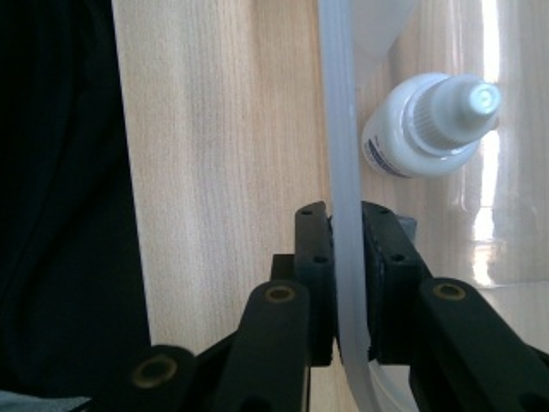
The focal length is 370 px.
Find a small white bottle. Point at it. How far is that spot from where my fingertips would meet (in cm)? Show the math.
Where the fingertips would meet: at (339, 227), depth ≈ 11.2 cm
Small white bottle: at (428, 124), depth ≈ 9.1 cm
Ahead = object depth - fingertip depth = 9.1 - 11.2 = -2.1 cm
Right of the fingertips ≈ 2.0 cm
Down from the fingertips ≈ -2.6 cm
Straight-line distance = sqrt(ahead^2 + right^2 + down^2) = sqrt((-2.1)^2 + 2.0^2 + (-2.6)^2) = 3.9 cm
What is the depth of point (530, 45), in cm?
15.7
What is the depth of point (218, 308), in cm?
16.9
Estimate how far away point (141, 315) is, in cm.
23.6
